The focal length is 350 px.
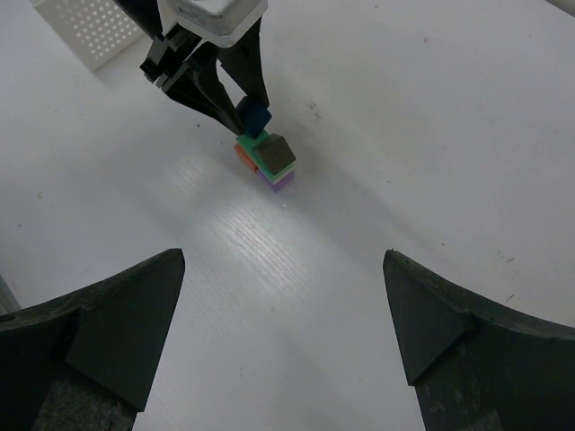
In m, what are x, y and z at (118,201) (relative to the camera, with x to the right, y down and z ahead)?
(-0.203, -0.013, 0.400)

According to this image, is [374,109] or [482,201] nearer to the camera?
[482,201]

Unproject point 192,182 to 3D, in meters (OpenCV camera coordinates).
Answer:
(-0.117, -0.034, 0.400)

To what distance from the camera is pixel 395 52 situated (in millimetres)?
432

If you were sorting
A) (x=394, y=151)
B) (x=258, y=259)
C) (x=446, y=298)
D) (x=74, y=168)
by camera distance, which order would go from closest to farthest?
(x=446, y=298)
(x=258, y=259)
(x=394, y=151)
(x=74, y=168)

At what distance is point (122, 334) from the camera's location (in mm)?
99

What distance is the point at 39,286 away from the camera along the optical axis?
37.8 cm

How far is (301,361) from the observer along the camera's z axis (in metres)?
0.335

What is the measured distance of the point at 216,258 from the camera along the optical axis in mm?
372

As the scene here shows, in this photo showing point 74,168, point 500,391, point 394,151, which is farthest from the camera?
point 74,168

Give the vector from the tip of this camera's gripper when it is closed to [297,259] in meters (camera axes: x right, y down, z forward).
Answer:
(0.008, 0.029, 0.215)

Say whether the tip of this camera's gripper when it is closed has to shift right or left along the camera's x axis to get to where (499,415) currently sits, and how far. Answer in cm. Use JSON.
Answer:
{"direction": "right", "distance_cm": 4.6}

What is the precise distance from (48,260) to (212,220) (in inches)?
7.43

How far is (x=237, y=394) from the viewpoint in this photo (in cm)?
33.1

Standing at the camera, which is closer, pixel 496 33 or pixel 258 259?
pixel 258 259

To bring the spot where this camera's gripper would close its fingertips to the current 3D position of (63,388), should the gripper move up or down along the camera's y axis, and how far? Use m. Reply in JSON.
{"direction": "down", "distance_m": 0.018}

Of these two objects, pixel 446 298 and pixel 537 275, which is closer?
pixel 446 298

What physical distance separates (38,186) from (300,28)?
37.7 centimetres

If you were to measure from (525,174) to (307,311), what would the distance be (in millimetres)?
272

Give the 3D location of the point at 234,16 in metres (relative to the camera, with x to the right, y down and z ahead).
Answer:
(-0.032, -0.104, 0.185)

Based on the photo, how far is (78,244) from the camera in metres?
0.388

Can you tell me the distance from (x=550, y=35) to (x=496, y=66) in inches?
3.18

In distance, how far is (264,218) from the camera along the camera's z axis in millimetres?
381

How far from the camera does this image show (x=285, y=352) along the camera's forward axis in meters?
0.339

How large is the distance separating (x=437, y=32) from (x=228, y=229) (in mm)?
353

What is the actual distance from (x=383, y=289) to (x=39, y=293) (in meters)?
0.363

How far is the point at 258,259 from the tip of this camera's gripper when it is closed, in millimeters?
223
